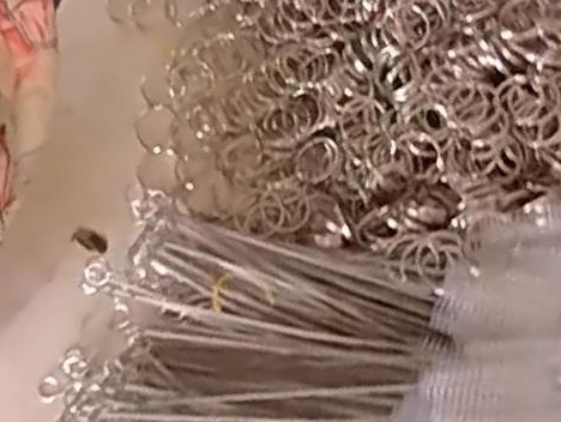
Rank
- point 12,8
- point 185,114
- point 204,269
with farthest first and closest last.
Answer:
1. point 185,114
2. point 204,269
3. point 12,8

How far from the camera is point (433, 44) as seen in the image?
40.8 cm

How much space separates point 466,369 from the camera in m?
0.345

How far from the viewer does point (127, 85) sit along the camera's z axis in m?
0.439

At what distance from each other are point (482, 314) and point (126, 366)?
15.8 centimetres

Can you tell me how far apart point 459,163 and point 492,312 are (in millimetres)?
74

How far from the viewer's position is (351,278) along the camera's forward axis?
0.380 metres

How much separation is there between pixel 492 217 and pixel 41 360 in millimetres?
219

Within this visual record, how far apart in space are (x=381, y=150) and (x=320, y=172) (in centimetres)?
3.3

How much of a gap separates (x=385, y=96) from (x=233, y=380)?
15.8cm

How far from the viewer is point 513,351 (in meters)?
0.345

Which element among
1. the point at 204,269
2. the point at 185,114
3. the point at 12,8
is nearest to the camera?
the point at 12,8

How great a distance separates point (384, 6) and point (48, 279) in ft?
0.718

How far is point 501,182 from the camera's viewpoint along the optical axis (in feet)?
1.271

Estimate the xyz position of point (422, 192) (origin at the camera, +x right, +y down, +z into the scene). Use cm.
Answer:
(7.0, -1.0, 40.1)

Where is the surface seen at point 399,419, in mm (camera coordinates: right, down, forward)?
(49, 84, 345)

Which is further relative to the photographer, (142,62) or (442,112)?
(142,62)

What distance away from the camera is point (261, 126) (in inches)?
16.82

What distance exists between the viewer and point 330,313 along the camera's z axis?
377 mm

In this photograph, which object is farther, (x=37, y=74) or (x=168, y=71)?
(x=168, y=71)

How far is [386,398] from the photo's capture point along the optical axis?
0.353 metres

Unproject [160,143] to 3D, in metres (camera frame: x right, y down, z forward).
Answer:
(-0.063, -0.036, 0.431)

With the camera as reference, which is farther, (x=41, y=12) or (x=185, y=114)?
(x=185, y=114)
